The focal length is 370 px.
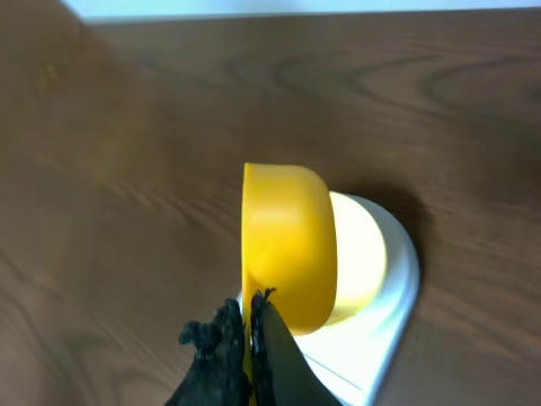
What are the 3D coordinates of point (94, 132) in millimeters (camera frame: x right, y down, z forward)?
(-329, -132, 651)

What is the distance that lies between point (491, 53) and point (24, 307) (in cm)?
73.2

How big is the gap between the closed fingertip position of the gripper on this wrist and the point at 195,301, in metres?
0.365

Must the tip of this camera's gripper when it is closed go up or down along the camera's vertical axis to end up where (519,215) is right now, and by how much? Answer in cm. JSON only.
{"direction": "up", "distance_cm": 2.3}

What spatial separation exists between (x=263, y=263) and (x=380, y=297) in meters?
0.246

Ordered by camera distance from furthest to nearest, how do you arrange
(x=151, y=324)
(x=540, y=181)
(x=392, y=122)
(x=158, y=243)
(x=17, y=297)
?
(x=17, y=297), (x=158, y=243), (x=151, y=324), (x=392, y=122), (x=540, y=181)

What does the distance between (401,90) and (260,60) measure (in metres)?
0.214

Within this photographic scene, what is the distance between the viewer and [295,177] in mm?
126

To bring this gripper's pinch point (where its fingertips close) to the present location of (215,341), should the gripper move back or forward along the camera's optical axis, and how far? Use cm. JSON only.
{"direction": "back", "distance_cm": 1.7}

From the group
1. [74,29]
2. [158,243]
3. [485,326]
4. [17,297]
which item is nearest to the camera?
[485,326]

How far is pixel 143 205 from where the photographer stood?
0.533 metres

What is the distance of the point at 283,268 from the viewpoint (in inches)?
4.33

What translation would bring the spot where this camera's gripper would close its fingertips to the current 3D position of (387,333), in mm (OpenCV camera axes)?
(110, 79, 234)

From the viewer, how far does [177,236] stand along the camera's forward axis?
48.7 centimetres

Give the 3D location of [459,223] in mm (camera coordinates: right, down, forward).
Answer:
(176, 19, 360)

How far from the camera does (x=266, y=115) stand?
50.1 centimetres

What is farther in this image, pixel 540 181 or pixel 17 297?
pixel 17 297

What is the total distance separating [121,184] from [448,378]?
1.622 feet

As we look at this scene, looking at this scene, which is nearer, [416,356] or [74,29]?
[416,356]

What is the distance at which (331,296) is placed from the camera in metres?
0.119

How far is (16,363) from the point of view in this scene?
0.522 meters

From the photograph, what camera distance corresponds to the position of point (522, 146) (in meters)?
0.364

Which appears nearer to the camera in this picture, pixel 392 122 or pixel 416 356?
pixel 416 356

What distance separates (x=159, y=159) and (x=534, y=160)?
458 millimetres

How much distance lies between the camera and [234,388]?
6.1cm

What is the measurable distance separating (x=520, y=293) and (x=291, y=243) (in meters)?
0.299

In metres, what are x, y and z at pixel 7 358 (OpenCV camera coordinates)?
(-0.413, 0.244, 0.533)
